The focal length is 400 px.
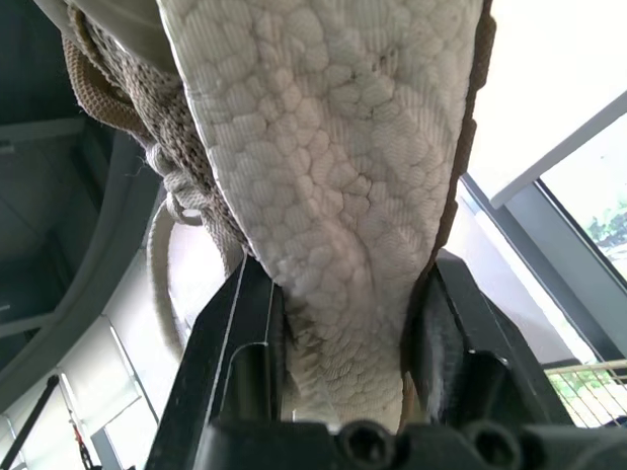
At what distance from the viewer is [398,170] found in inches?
2.43

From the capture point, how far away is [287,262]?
66 millimetres

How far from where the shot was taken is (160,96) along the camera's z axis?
69mm

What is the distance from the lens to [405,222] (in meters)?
0.07

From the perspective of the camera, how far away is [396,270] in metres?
0.07

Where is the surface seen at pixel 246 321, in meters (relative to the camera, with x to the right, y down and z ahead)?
(-0.011, 0.014, 0.064)

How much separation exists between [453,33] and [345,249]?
36 mm

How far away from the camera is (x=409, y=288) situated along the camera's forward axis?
7.2 cm

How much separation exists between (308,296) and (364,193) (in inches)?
0.79

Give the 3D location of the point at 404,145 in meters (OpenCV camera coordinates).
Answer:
(0.014, -0.014, 0.061)

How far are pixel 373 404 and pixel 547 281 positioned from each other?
3.263 ft

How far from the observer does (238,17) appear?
0.05 meters

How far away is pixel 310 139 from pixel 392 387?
0.202ft

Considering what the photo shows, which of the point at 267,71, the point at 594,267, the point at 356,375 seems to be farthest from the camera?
the point at 594,267

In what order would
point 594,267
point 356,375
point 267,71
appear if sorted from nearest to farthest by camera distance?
point 267,71 → point 356,375 → point 594,267

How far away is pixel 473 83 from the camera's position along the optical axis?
2.50 inches

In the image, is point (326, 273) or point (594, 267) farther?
point (594, 267)

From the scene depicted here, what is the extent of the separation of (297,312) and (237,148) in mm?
31

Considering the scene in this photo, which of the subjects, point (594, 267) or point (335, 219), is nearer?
point (335, 219)

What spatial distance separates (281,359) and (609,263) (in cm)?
101.3

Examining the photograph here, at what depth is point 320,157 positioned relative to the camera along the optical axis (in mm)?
60

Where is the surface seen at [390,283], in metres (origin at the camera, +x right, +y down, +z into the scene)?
(0.014, 0.009, 0.071)
